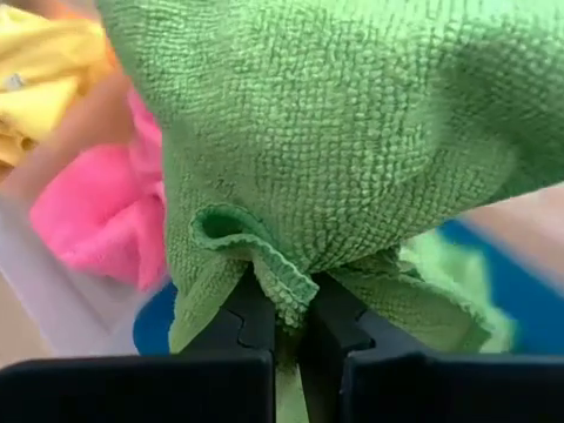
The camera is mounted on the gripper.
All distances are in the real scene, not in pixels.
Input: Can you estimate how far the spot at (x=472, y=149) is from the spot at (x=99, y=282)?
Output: 320 millimeters
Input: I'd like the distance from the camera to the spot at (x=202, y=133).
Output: 88 millimeters
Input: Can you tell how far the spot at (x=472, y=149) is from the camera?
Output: 92 millimeters
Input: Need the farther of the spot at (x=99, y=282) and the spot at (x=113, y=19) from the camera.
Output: the spot at (x=99, y=282)
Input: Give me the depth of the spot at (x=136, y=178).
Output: 303 millimeters
